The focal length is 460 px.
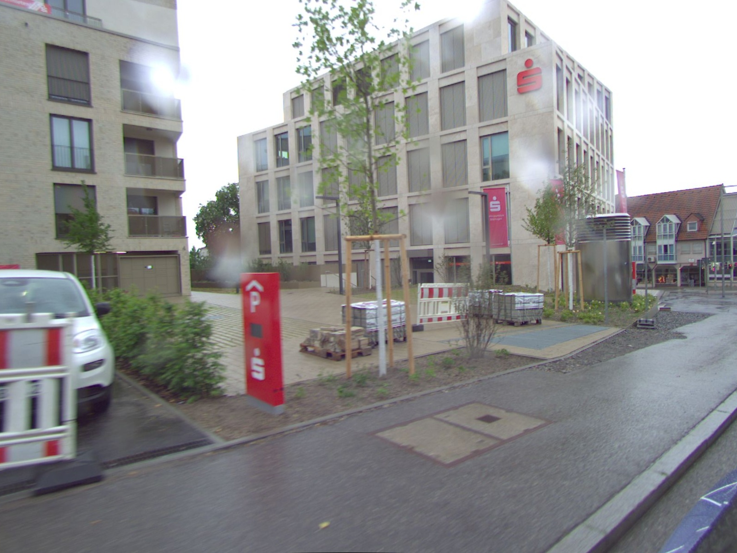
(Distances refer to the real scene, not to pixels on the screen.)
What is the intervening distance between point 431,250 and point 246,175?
20.9 meters

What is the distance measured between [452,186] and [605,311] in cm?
1810

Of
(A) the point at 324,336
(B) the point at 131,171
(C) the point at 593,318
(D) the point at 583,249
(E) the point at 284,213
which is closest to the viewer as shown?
(A) the point at 324,336

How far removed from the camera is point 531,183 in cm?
2831

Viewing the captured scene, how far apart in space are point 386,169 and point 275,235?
117ft

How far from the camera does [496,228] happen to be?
23.7m

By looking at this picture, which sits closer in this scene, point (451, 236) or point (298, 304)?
point (298, 304)

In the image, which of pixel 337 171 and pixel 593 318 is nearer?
pixel 337 171

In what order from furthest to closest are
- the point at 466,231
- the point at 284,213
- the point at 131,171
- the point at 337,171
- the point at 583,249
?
the point at 284,213 > the point at 466,231 > the point at 131,171 > the point at 583,249 > the point at 337,171

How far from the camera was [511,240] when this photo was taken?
95.7 ft

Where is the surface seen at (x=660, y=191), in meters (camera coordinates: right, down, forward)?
(43.84, -12.29, 70.82)

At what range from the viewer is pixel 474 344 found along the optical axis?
7674 millimetres

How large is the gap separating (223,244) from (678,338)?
226 feet

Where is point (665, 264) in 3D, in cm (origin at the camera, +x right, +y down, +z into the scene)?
(4310, -165, 6854)

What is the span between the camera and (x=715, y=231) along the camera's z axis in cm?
6219

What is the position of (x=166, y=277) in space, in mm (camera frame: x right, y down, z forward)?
(-10035, 38, 22302)

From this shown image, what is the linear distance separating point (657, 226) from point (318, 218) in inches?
2149

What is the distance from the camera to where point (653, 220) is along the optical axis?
68842mm

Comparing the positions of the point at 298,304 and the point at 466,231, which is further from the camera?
the point at 466,231

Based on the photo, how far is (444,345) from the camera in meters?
8.83

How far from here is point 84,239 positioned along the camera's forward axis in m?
19.8

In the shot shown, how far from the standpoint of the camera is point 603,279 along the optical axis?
52.8 ft

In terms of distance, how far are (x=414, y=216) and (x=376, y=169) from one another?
27161 millimetres
